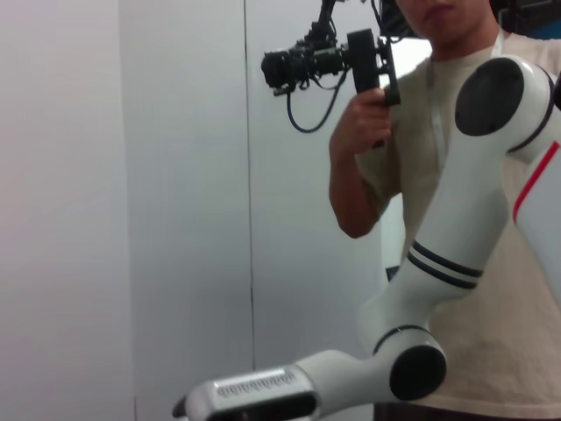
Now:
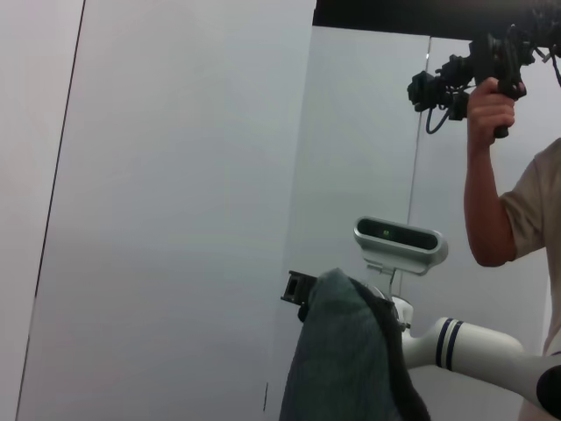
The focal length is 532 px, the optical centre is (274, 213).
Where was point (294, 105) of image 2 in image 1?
[111, 77]
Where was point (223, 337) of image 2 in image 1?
[73, 361]
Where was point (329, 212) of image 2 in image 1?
[166, 176]
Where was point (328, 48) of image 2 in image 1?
out of view
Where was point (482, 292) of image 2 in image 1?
[326, 232]
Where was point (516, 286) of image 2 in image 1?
hidden
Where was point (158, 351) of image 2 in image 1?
out of view
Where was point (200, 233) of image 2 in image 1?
[19, 248]
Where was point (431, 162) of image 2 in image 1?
[263, 110]
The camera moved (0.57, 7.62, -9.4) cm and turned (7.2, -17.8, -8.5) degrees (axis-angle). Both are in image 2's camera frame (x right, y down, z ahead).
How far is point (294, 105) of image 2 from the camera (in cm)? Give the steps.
In image 1: (111, 77)
Lens distortion: small
With the camera's turn undone = (111, 77) rotated by (-7.2, 17.8, 8.5) degrees = (298, 141)
Disparity in y = 141 - 105 = 36 px
Pixels from centre = 141 - 213 = -72 px
Depth = (focal length * move down - pixels from centre * move ahead) / disparity = (532 * 7.62 - (-72) * (-9.4)) / 36 = (4053.84 - 676.8) / 36 = 3377.04 / 36 = 93.8 cm
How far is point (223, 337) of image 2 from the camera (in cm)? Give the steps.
In image 1: (73, 361)
Lens distortion: small
With the camera's turn undone = (73, 361) rotated by (-7.2, 17.8, 8.5) degrees = (219, 404)
Disparity in y = 404 - 337 = 67 px
Pixels from centre = 404 - 213 = 191 px
Depth = (focal length * move down - pixels from centre * move ahead) / disparity = (532 * 7.62 - 191 * (-9.4)) / 67 = (4053.84 - (-1795.4)) / 67 = 5849.24 / 67 = 87.3 cm
